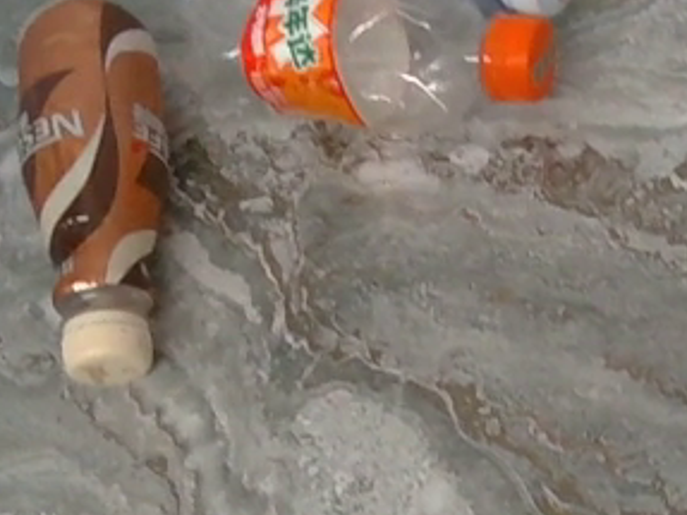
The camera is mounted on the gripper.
Estimate how far the point at column 412, row 252 lies from the orange cap @ column 518, row 58 in the physical scene.
Around 79 millimetres
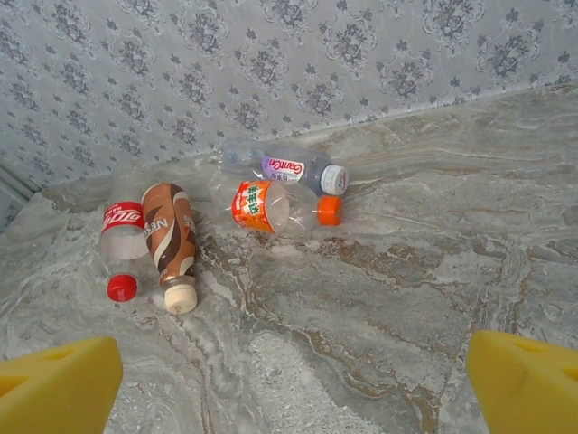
Estimate how far the purple label @ column 284, row 167 lies from the point at column 462, row 307 in the physical scene.
Around 225 millimetres
